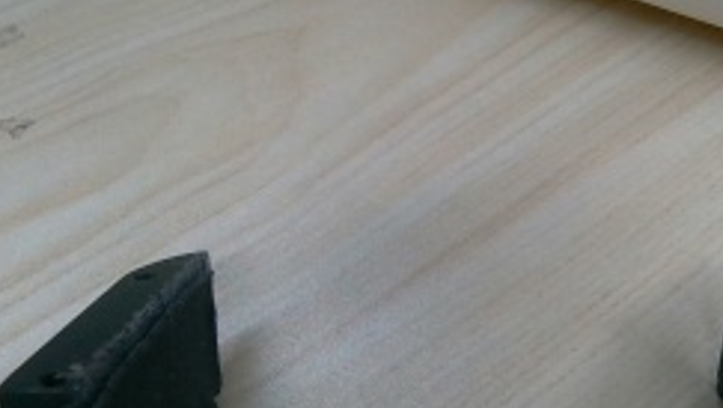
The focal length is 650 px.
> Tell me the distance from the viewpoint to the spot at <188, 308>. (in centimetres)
9.0
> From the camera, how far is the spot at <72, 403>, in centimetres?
6.6
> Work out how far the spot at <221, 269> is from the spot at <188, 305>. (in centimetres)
5.5
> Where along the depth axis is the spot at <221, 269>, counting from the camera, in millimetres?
146
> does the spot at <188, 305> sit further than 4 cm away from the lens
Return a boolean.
True
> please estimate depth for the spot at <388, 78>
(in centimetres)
17.1
